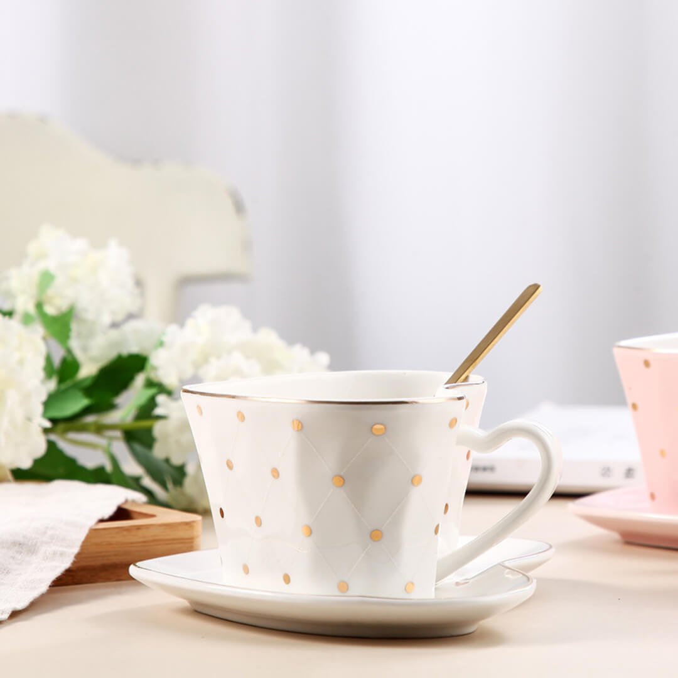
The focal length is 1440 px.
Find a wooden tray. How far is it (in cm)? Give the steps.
Location: (132, 542)
Opposite edges: (51, 584), (198, 515)
Size in pixels = sqrt((198 - 51)^2 + (584 - 515)^2) = 162 px
Real size: about 6.7 cm
Depth = focal length * real size / size in pixels = 1440 * 6.7 / 162 = 59.6 cm
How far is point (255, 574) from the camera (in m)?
0.516
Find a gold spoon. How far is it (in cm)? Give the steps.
Location: (496, 333)
Opposite edges: (452, 383), (538, 283)
Size in pixels = sqrt((538 - 452)^2 + (383 - 283)^2) = 132 px
Real size: about 5.1 cm
Depth = focal length * real size / size in pixels = 1440 * 5.1 / 132 = 55.6 cm
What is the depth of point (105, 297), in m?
0.785
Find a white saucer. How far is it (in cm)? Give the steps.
Location: (356, 611)
Opposite edges: (140, 581), (533, 591)
Size in pixels = sqrt((533 - 140)^2 + (591 - 581)^2) = 393 px
Real size: about 13.7 cm
Depth = focal length * real size / size in pixels = 1440 * 13.7 / 393 = 50.2 cm
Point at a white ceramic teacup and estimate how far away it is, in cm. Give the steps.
Location: (347, 479)
Opposite edges: (206, 476), (556, 482)
Size in pixels = sqrt((556 - 206)^2 + (482 - 476)^2) = 350 px
Real size: about 12.2 cm
Depth = focal length * real size / size in pixels = 1440 * 12.2 / 350 = 50.2 cm
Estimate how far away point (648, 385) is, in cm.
62.5
